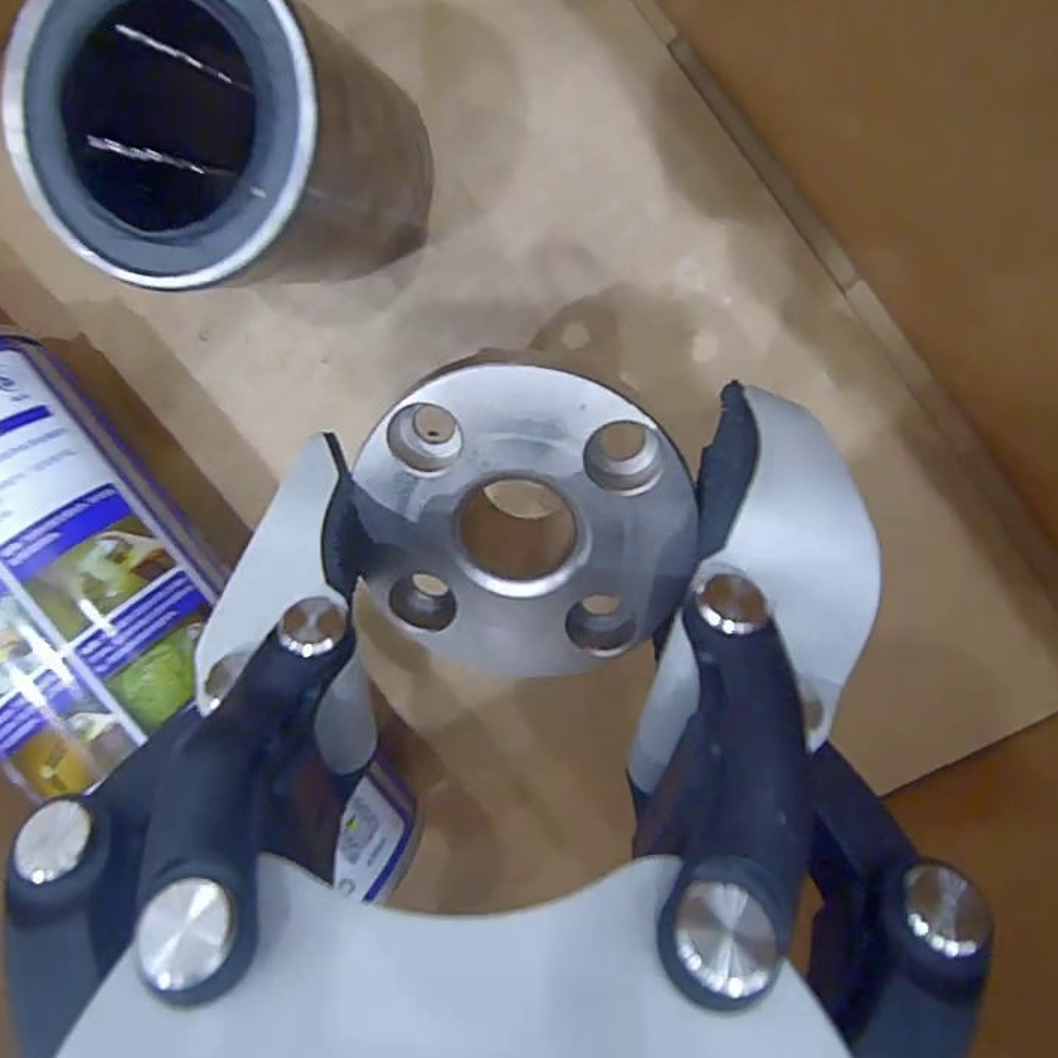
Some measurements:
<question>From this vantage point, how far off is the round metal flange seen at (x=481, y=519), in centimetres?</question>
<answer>11.6 cm</answer>
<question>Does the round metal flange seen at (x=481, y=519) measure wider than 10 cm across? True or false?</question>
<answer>False</answer>
